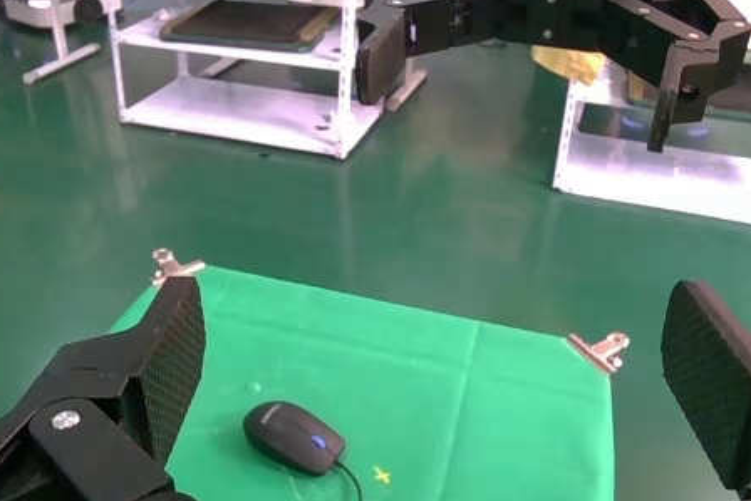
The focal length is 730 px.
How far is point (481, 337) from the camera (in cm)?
88.6
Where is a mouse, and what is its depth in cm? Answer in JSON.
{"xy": [290, 436], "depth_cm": 69.4}
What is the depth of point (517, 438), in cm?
75.6
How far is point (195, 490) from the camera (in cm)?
67.8
